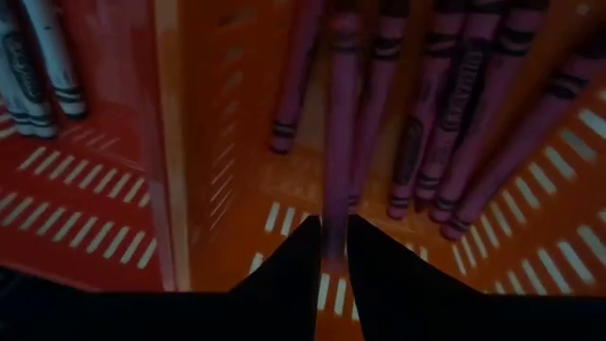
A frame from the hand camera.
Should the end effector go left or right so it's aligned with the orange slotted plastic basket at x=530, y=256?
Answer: right
